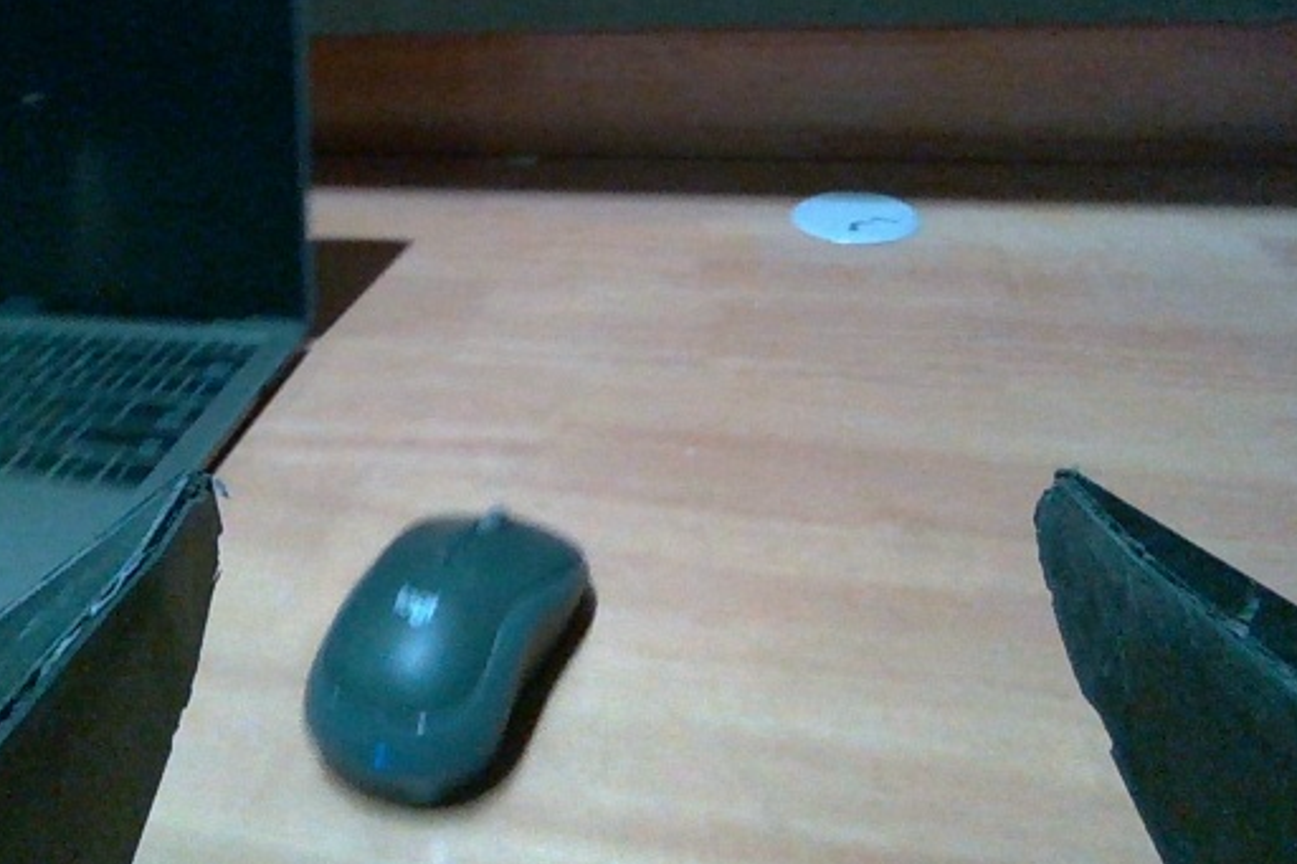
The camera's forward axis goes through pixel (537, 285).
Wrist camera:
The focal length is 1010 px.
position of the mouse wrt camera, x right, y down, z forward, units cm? (-2.2, 9.0, 24.8)
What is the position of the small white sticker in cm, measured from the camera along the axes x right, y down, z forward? (17.3, -3.5, 54.9)
